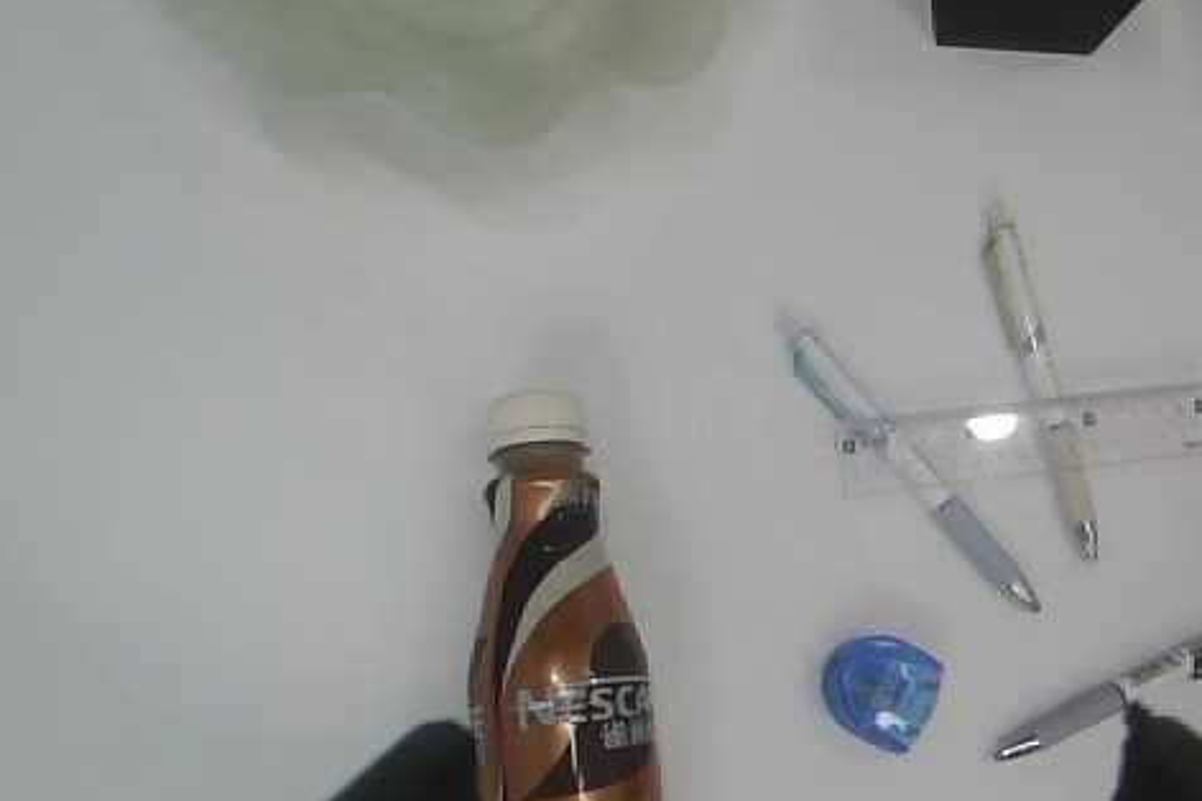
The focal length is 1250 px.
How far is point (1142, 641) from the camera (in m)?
0.488
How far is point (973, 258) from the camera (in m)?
0.501
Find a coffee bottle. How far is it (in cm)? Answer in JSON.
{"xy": [565, 677], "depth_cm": 37.7}
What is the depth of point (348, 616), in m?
0.417
